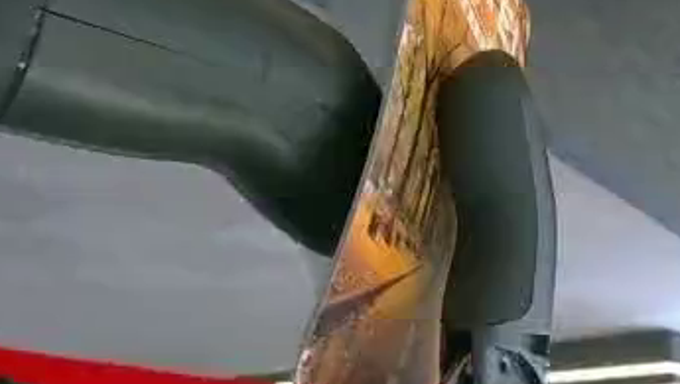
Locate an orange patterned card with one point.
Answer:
(416, 160)

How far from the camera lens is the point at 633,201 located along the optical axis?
113.02 inches

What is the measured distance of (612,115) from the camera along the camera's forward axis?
224.9 centimetres

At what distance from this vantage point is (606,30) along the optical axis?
1.84m

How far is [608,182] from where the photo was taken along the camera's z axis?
2.72 m

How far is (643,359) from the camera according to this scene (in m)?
5.07
